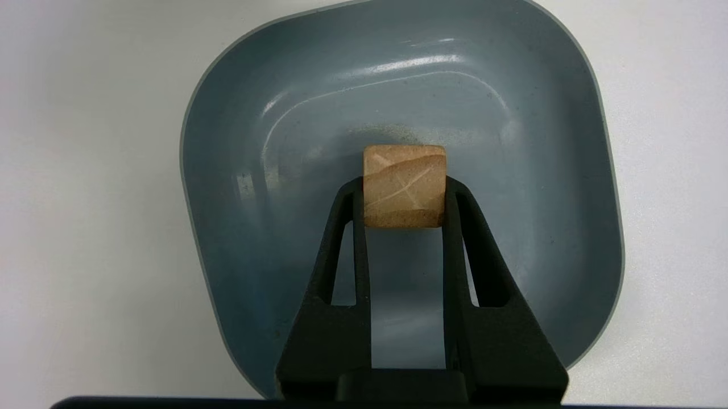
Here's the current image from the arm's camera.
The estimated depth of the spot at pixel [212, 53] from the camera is 0.132 m.
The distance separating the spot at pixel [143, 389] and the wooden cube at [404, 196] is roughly 0.127 m.
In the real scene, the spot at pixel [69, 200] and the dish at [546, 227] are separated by 0.176 m, point to point.
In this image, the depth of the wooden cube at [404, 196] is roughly 0.110 m.
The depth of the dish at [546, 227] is 0.136 m.
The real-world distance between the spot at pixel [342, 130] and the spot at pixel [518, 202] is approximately 0.070 m.
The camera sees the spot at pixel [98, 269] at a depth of 0.137 m.
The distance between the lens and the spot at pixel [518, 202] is 0.137 m.
